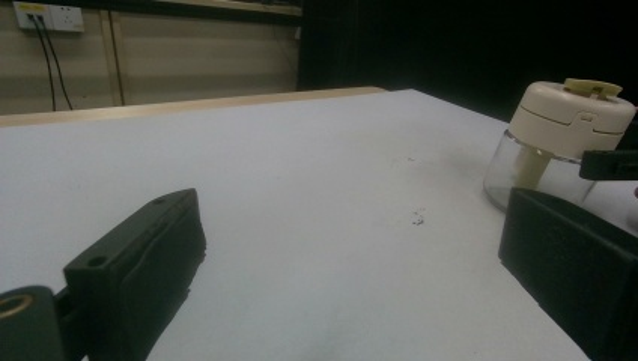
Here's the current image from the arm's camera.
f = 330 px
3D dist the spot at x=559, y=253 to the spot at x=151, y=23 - 153.2 cm
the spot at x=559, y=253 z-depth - 7.2 cm
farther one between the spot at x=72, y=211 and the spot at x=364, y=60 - the spot at x=364, y=60
